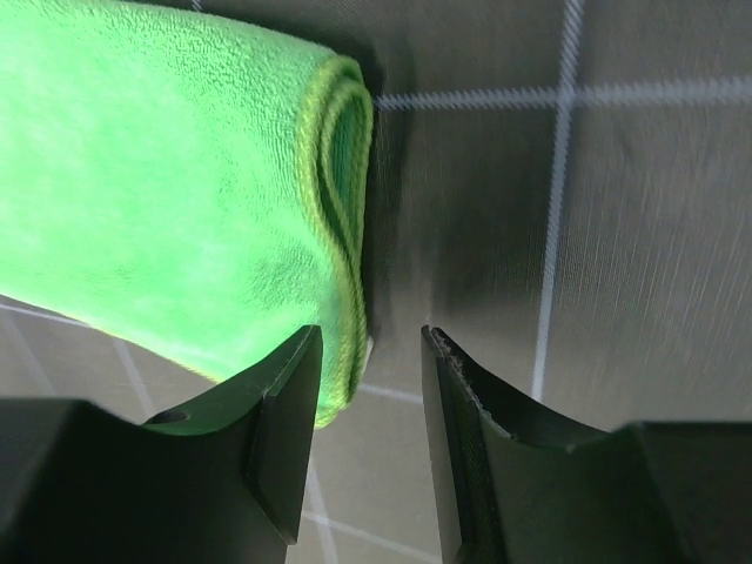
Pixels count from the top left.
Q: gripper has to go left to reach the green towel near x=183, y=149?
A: yes
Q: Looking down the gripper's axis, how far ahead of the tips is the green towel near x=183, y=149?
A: The forward offset of the green towel near x=183, y=149 from the gripper's fingertips along the tool axis is 3.8 cm.
